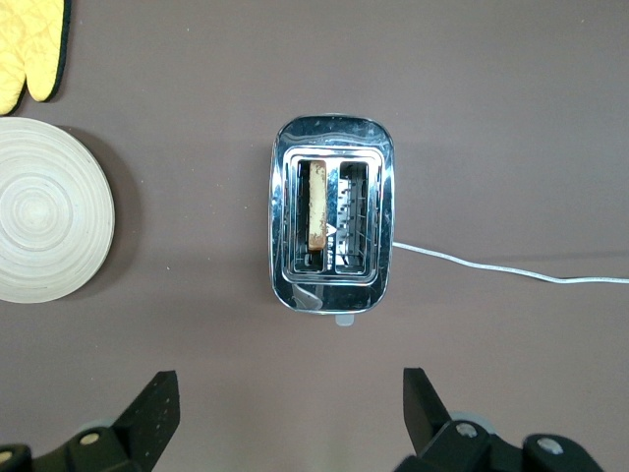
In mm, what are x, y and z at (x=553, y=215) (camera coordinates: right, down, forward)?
(407, -37, 648)

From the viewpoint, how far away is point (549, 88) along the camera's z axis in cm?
62.8

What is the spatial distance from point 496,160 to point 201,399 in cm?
66.5

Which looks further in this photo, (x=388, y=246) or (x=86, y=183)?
(x=86, y=183)

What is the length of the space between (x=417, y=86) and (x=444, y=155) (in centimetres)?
12.4

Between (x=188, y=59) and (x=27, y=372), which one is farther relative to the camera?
(x=27, y=372)

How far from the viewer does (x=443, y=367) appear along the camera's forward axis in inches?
26.57

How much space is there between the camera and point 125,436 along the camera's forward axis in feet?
0.37

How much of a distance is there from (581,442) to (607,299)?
26.7 centimetres

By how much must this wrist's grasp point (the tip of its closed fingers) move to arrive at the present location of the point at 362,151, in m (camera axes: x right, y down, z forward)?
(0.066, -0.164, 0.298)

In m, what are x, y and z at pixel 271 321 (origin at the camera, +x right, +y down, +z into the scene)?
(-0.079, 0.147, 0.669)

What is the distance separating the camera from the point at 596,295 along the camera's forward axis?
661 mm

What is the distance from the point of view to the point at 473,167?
0.64 m

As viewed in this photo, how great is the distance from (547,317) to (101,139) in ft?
2.73

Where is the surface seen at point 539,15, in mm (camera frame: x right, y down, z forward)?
(364, -365, 618)

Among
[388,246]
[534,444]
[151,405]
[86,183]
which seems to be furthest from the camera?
[86,183]

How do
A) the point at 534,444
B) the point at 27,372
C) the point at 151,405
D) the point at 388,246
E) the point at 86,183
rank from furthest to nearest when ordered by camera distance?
the point at 27,372 → the point at 86,183 → the point at 388,246 → the point at 151,405 → the point at 534,444

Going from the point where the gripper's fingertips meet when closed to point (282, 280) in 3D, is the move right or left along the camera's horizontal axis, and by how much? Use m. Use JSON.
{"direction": "left", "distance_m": 0.032}

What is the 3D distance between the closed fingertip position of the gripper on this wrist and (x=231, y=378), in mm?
569

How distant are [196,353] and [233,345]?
0.226 feet

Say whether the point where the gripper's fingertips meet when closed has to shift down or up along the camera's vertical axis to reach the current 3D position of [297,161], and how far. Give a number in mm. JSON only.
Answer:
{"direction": "up", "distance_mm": 153}

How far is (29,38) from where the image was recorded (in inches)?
23.91

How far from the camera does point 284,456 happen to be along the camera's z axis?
69.3 cm

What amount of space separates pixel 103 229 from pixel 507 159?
682mm

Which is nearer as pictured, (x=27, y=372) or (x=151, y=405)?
(x=151, y=405)

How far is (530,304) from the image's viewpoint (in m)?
0.66

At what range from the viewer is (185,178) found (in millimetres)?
647
